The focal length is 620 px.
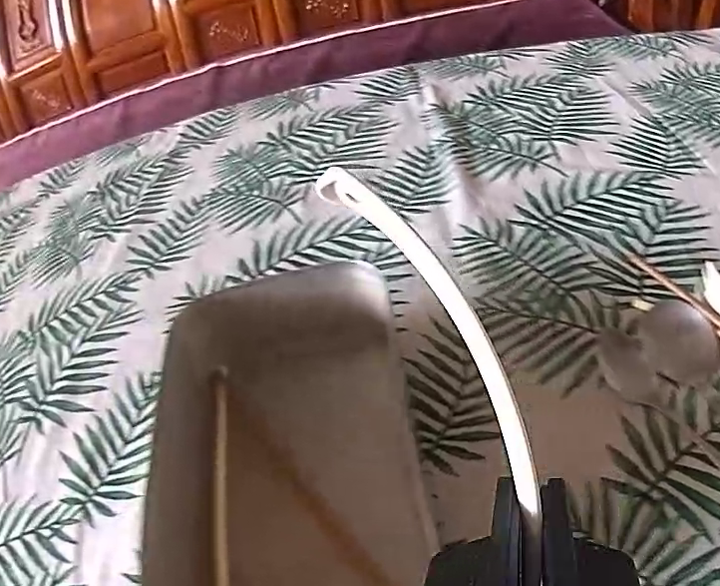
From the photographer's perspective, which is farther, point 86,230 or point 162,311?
point 86,230

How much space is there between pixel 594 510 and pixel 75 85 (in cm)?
142.9

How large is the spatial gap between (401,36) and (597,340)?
0.92m

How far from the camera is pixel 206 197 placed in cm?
54.1

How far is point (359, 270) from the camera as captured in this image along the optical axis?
323 millimetres

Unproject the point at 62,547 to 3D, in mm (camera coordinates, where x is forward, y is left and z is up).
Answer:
(301, 180, -134)

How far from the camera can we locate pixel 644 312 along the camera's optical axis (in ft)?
1.02

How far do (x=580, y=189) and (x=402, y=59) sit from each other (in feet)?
2.17

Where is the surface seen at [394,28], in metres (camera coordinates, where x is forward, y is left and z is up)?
(1.134, -0.043, 0.518)

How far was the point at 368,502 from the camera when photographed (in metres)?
0.28

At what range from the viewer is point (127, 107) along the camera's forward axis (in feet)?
3.82

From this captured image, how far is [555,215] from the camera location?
410 millimetres

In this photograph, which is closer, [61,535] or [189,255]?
[61,535]

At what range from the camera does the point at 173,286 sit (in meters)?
0.45

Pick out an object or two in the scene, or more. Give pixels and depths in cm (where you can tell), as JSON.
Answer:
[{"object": "grey oblong bin", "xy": [288, 464], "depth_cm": 30.6}, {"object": "long cream plastic ladle", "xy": [497, 384]}]

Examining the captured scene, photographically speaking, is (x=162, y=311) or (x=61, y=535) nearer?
(x=61, y=535)

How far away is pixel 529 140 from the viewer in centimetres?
49.4

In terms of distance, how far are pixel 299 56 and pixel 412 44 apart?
0.22 metres
